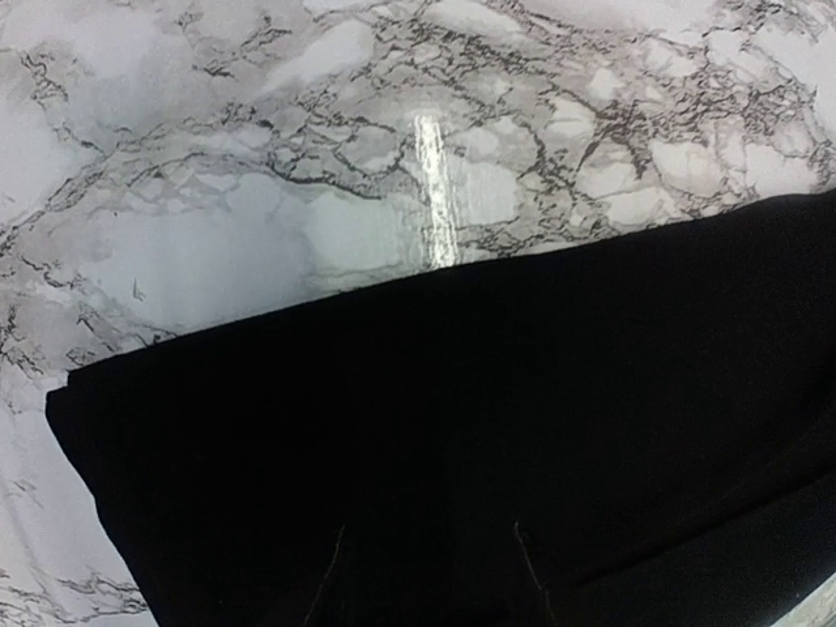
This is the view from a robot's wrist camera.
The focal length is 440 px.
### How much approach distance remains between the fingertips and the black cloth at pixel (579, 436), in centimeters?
5.6

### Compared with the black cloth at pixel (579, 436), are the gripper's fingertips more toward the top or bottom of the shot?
bottom

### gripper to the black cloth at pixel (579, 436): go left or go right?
right

